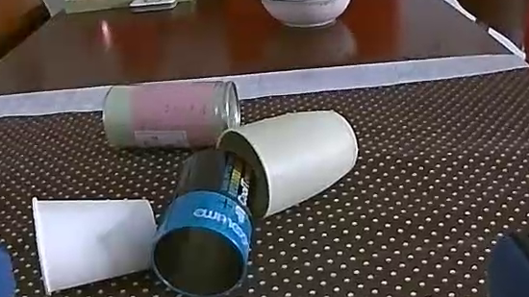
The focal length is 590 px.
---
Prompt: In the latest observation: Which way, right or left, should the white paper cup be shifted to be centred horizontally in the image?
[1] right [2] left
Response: [1] right

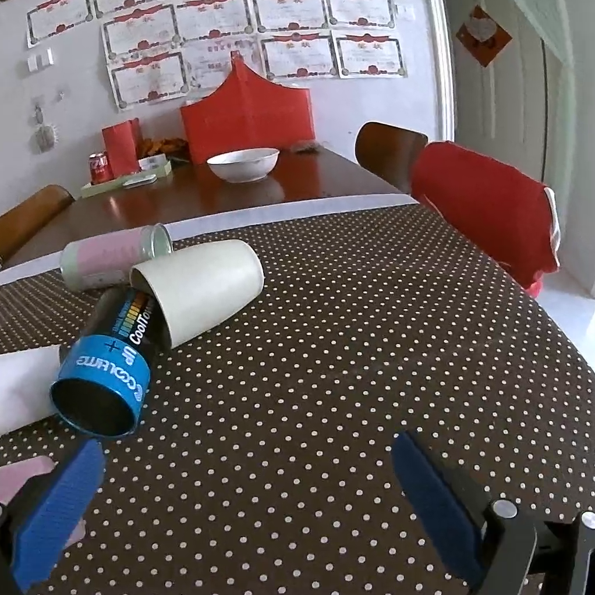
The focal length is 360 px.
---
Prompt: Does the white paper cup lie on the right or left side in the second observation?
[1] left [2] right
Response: [1] left

